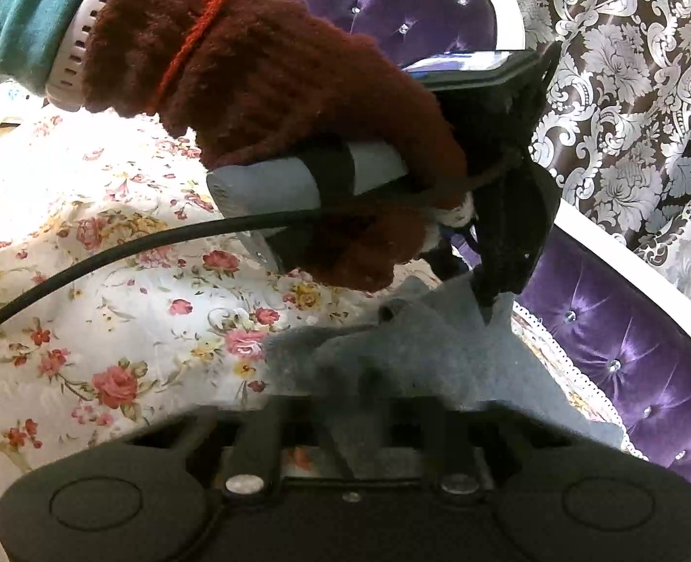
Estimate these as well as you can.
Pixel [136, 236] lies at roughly 0.199 metres from the camera.
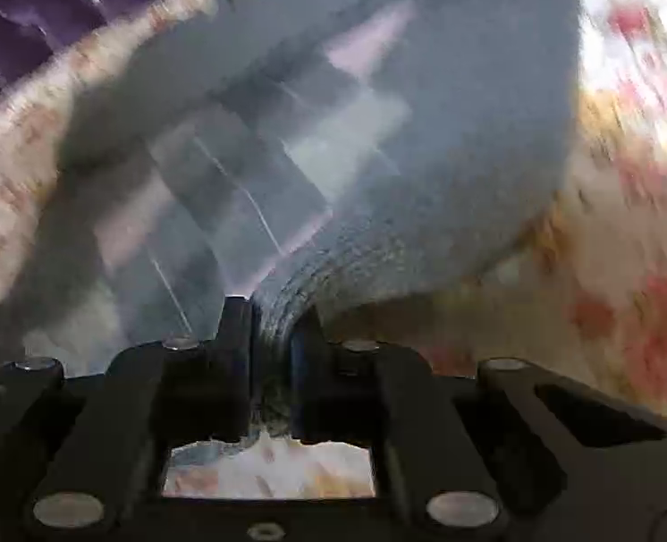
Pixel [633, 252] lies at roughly 0.208 metres from the camera.
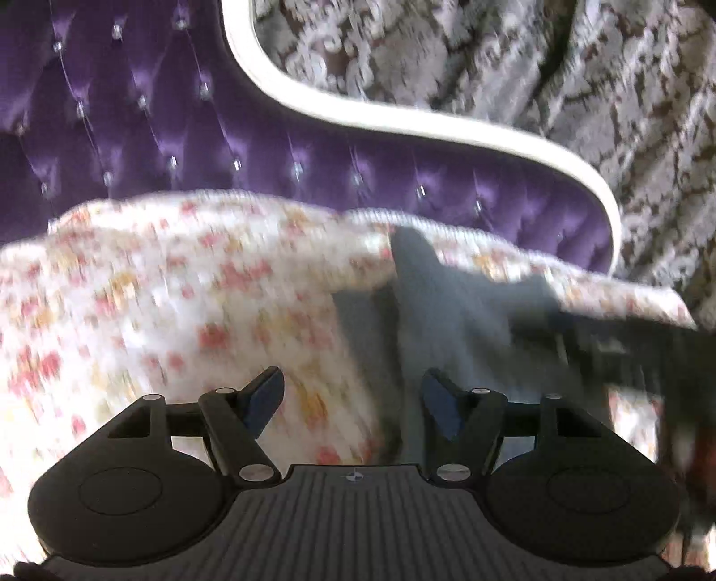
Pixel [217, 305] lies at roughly 0.249 metres from the camera.
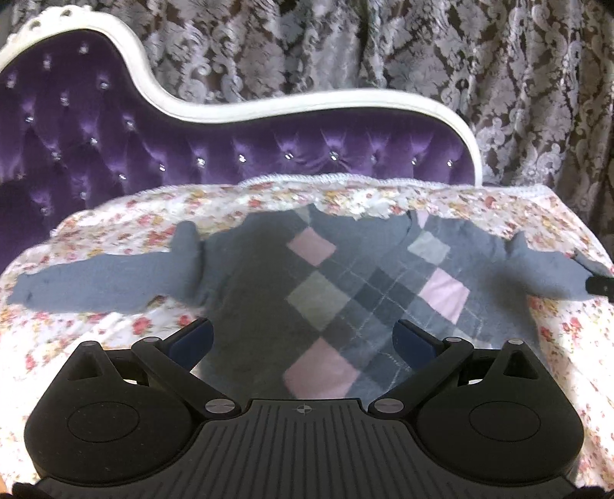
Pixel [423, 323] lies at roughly 0.267 metres from the camera.
